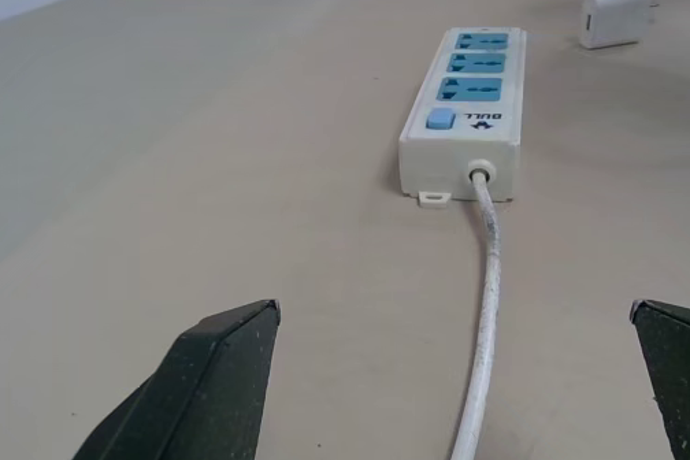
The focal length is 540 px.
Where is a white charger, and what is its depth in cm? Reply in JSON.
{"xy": [616, 17], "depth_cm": 39.7}
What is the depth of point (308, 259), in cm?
23.5
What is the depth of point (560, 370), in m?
0.178
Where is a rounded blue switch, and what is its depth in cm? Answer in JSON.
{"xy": [440, 119], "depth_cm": 25.0}
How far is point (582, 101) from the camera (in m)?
0.340
